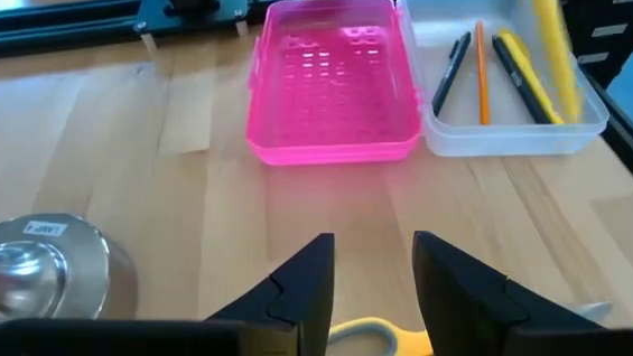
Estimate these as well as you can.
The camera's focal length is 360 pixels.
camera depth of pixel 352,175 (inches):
12
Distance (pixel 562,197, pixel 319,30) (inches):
11
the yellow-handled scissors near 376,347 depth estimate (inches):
8
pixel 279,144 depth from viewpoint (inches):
12
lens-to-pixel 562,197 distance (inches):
10
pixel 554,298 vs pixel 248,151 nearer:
pixel 554,298
